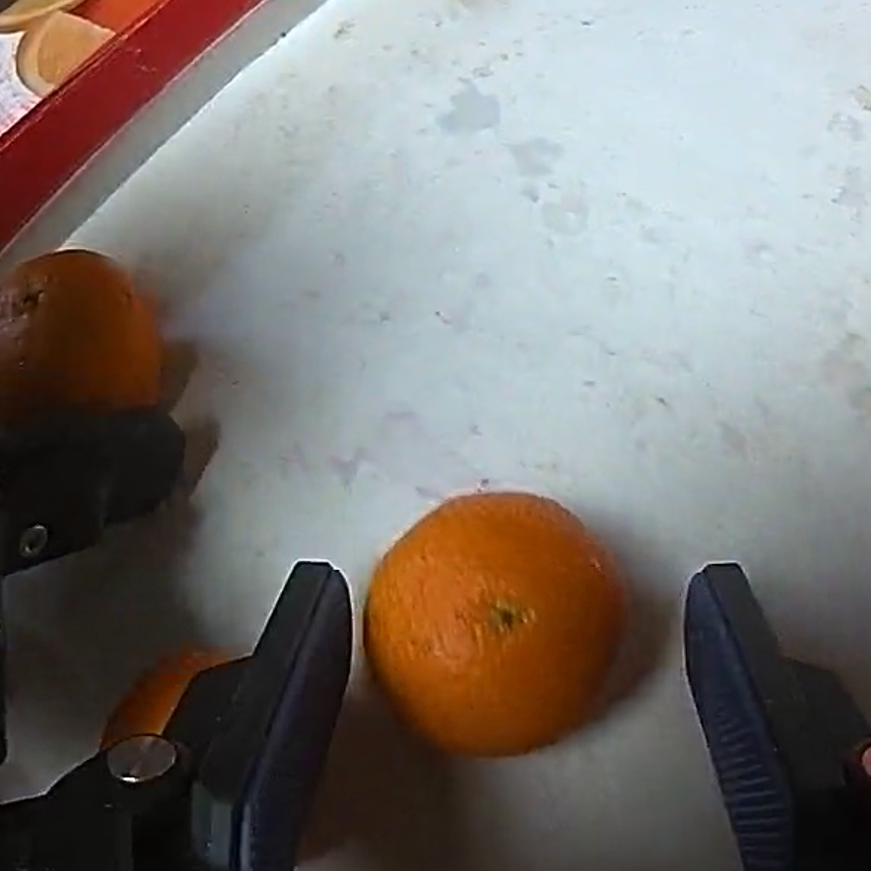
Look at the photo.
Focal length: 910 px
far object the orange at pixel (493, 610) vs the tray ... The tray
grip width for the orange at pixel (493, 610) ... 3.5 cm
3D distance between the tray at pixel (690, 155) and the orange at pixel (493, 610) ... 10.7 cm
